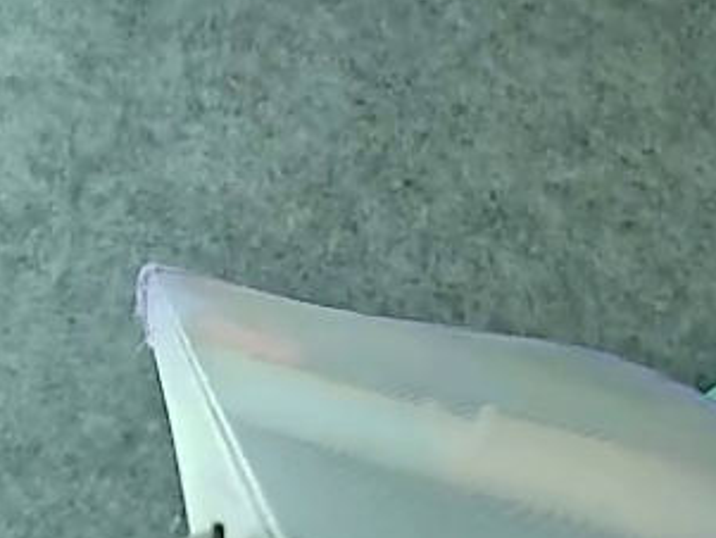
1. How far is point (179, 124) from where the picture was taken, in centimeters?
33.7 centimeters
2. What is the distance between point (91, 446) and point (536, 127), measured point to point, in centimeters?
18.8 centimeters
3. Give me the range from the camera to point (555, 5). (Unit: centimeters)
40.2 centimeters
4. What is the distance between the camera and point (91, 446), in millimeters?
293 millimeters
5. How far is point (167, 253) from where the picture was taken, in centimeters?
32.0 centimeters
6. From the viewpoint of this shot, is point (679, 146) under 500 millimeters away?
yes
